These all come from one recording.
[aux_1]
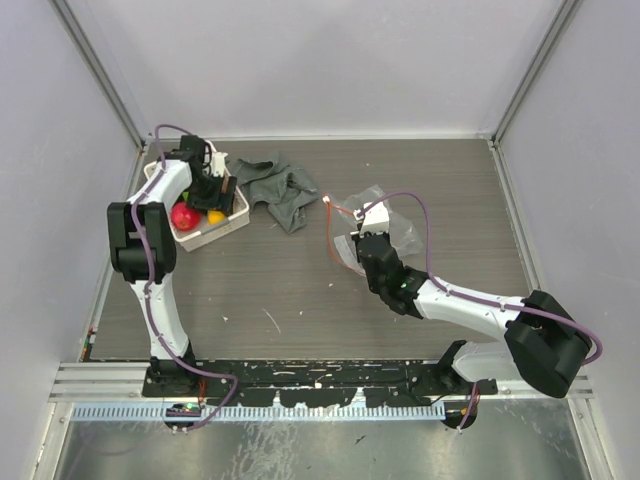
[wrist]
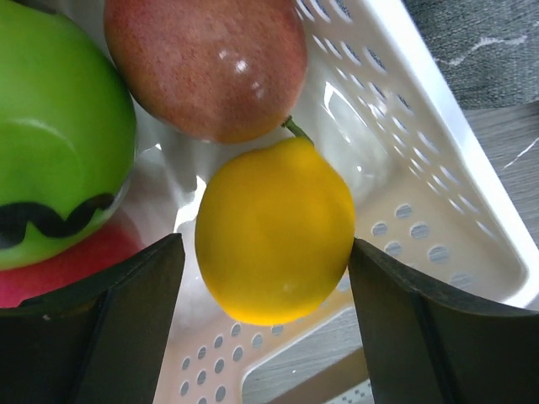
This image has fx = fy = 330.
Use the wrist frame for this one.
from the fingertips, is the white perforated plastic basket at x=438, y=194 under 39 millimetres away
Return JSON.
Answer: {"answer": false}
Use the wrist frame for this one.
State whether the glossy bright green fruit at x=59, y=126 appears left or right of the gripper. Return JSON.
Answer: {"answer": "left"}
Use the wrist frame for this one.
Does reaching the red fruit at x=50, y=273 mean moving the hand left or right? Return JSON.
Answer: {"answer": "left"}
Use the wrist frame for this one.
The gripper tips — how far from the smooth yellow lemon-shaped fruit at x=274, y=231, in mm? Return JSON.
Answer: {"answer_mm": 40}
